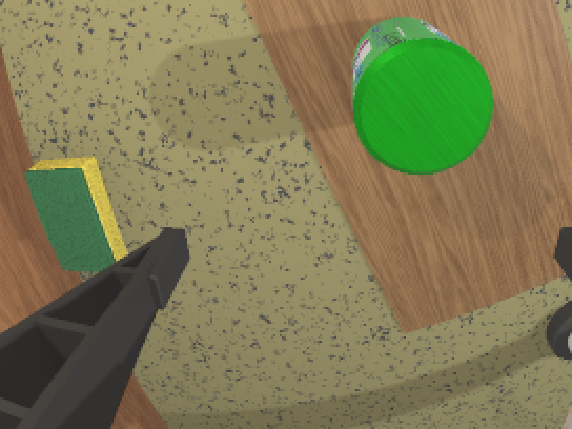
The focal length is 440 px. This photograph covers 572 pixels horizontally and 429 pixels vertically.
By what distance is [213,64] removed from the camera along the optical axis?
1.057 feet

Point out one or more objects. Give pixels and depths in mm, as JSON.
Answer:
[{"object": "sponge", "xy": [76, 213], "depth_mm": 380}, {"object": "can", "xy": [419, 97], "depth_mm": 204}]

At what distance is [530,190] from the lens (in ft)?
1.11

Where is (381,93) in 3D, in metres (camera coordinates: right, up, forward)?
(0.046, 0.058, 0.206)

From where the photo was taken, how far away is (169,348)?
502 mm

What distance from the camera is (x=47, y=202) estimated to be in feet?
1.25

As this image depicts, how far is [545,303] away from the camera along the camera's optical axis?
1.333ft

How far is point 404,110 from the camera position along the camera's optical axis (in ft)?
0.69

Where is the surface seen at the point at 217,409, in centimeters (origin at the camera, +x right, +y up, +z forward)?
(-9.6, -26.2, 55.9)

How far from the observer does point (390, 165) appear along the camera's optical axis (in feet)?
0.74

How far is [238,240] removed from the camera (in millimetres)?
404
